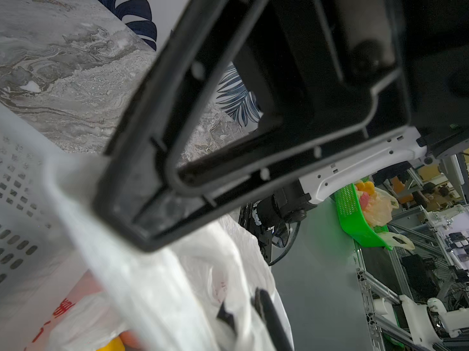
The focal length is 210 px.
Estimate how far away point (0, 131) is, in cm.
19.0
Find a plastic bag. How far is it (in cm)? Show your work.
Location: (382, 202)
Edge pixels: (368, 203), (391, 216)
Apparent size = sqrt((391 - 368)**2 + (216 - 203)**2) = 26 px
True size ~ 10.0 cm
Distance from the camera = focal length * true size / apparent size = 210 * 10.0 / 26 = 80.8 cm
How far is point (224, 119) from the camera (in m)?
0.620
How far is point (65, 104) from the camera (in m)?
0.332
